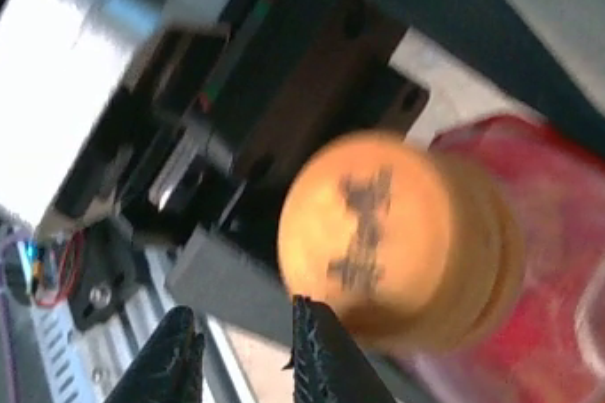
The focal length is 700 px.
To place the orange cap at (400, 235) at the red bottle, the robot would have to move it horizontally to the right in the image.
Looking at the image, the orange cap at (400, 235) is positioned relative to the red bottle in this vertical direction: up.
